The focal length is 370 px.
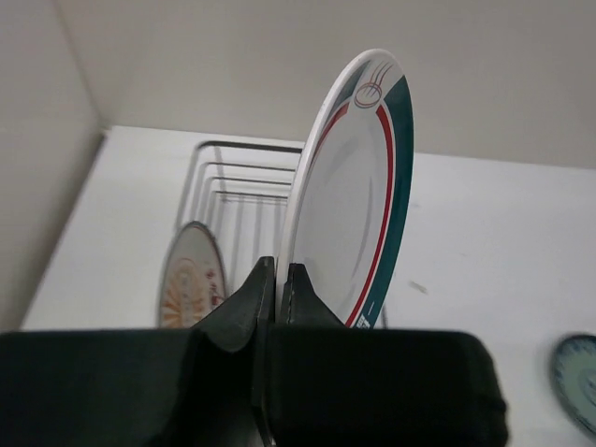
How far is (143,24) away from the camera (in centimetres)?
53.7

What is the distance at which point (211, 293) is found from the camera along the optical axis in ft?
1.53

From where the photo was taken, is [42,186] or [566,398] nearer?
[566,398]

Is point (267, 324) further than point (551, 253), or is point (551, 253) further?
point (551, 253)

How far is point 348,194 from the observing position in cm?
20.1

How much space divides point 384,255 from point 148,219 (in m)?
0.43

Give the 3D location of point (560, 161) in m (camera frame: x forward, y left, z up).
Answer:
(0.787, -0.569, 0.134)

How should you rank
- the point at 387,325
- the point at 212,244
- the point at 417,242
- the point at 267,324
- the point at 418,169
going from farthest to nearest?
the point at 418,169
the point at 417,242
the point at 387,325
the point at 212,244
the point at 267,324

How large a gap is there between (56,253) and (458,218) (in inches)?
25.45

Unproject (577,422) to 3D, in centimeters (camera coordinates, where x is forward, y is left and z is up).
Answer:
(47.0, -36.4, -25.9)

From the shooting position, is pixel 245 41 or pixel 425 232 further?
pixel 425 232

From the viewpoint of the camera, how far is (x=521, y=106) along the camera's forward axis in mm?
668

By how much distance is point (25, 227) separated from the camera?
50.0 cm

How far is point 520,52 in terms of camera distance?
583 millimetres

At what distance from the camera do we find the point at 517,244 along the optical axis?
2.082ft

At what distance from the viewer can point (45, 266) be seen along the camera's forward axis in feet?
1.71

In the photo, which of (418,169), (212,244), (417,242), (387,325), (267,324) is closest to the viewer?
(267,324)

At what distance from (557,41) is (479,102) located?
135 millimetres

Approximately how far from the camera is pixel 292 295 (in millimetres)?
102

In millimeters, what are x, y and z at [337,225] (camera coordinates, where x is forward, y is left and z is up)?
(198, -21, -1)

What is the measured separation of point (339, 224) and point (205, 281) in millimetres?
301

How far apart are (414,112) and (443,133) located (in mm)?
86

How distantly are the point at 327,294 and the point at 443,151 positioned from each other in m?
0.65
